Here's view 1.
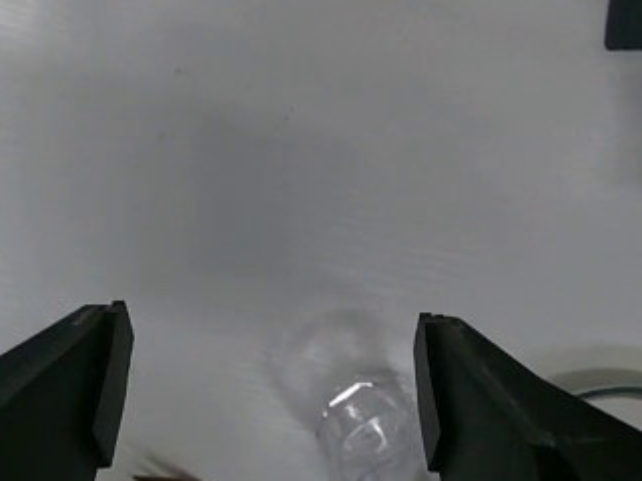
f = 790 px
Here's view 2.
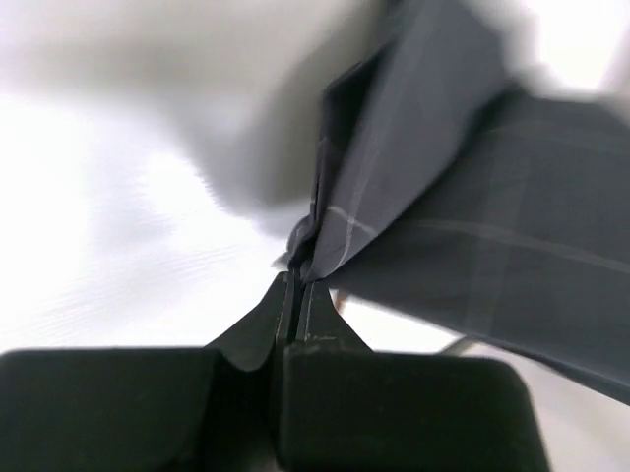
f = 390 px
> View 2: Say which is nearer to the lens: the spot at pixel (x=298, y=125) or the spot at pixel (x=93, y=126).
the spot at pixel (x=93, y=126)
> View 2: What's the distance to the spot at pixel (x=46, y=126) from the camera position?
147 mm
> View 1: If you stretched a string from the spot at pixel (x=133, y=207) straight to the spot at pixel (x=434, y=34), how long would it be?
142 mm
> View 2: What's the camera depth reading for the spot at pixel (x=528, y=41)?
314 mm
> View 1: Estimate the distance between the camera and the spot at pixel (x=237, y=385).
353 mm
